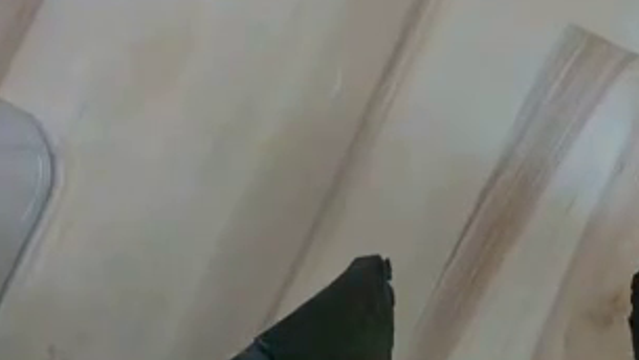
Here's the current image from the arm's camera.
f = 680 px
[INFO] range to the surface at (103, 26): 299 millimeters
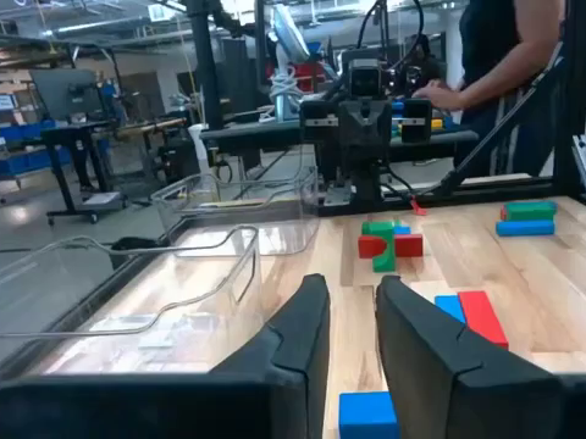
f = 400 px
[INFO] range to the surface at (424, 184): 755 millimeters
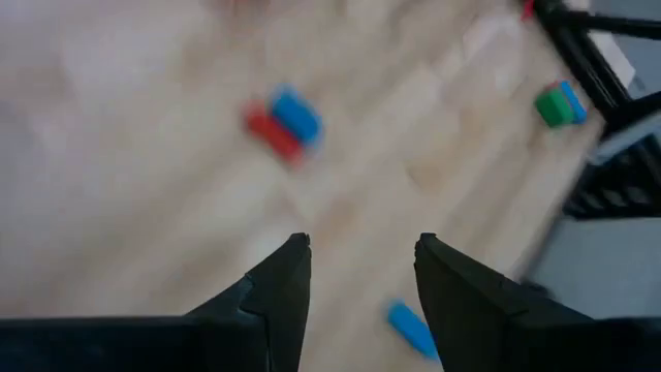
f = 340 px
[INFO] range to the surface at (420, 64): 475 millimeters
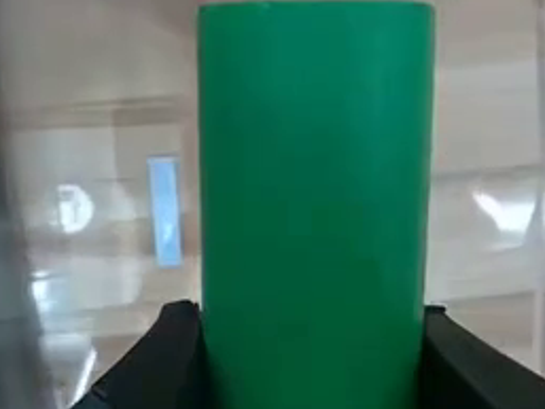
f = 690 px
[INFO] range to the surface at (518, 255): 262 millimeters
